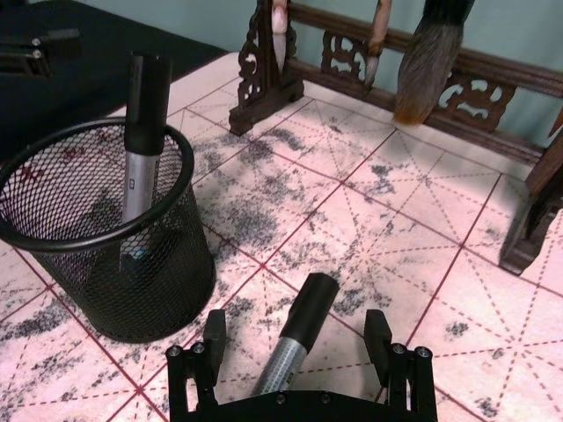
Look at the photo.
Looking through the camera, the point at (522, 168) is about 29.6cm away.
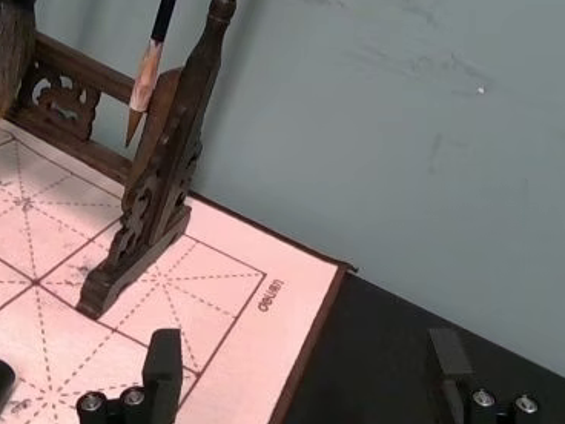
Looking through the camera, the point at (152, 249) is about 34.3cm away.
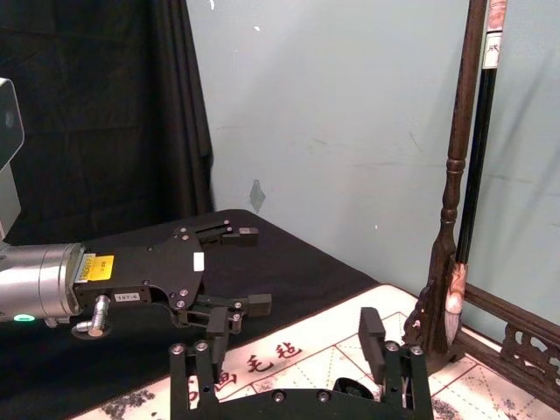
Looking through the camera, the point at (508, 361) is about 25.9cm away.
